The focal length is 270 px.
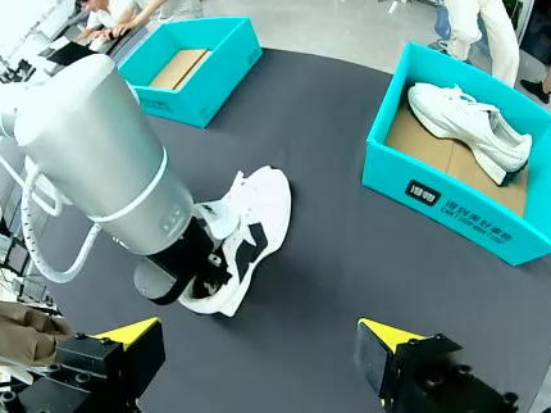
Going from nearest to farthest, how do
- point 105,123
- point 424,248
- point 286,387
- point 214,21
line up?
point 105,123 < point 286,387 < point 424,248 < point 214,21

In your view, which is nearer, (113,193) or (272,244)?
(113,193)

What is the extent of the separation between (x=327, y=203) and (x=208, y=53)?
25.40 inches

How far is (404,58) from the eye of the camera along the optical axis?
0.423 meters

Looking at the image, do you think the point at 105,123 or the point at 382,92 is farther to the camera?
the point at 382,92

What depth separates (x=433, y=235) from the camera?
0.427m

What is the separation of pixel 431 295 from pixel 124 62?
1002 millimetres

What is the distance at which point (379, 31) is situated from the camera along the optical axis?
1.727 m

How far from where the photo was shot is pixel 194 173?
595 mm

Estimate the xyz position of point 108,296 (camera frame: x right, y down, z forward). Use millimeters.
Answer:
(-407, 215, 538)

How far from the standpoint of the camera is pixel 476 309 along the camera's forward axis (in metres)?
0.359

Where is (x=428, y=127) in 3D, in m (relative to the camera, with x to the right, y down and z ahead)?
(0.319, -0.168, 0.481)

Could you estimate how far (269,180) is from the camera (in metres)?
0.482

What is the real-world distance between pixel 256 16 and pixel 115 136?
2.690 meters

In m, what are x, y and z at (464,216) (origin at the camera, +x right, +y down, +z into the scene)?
(0.310, 0.010, 0.363)

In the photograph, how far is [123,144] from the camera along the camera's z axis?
0.570 ft

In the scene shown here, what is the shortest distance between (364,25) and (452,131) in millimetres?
1952

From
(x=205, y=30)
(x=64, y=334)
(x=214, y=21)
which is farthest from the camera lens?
(x=64, y=334)

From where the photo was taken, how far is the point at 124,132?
17.2 centimetres

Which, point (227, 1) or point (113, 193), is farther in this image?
point (227, 1)

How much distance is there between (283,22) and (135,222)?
2.454m

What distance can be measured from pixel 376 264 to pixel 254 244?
0.215 meters

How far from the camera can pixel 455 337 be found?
352mm
